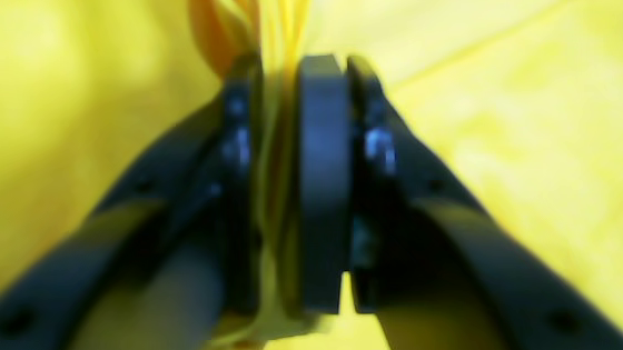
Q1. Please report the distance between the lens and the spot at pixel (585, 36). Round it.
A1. Its depth is about 21 centimetres.

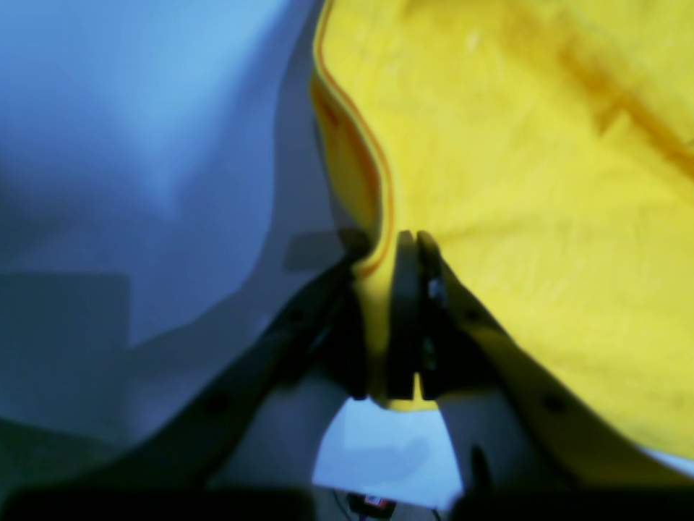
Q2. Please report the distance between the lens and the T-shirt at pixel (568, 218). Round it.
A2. Its depth is about 14 centimetres.

